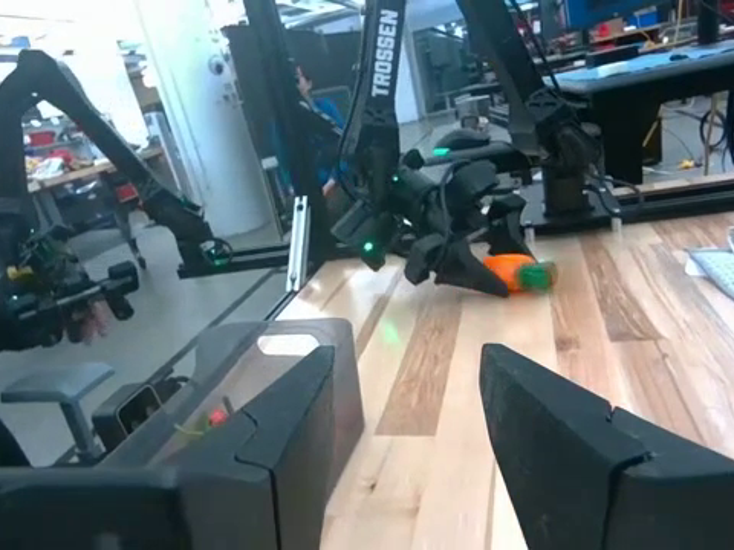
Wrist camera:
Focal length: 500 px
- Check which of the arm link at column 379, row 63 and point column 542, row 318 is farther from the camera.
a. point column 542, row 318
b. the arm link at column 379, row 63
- b
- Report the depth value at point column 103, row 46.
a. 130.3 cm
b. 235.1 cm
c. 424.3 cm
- c
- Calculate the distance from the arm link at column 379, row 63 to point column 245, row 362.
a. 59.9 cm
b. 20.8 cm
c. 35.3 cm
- c
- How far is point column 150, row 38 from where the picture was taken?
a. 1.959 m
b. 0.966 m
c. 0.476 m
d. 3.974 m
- d
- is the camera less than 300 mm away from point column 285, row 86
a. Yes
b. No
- b
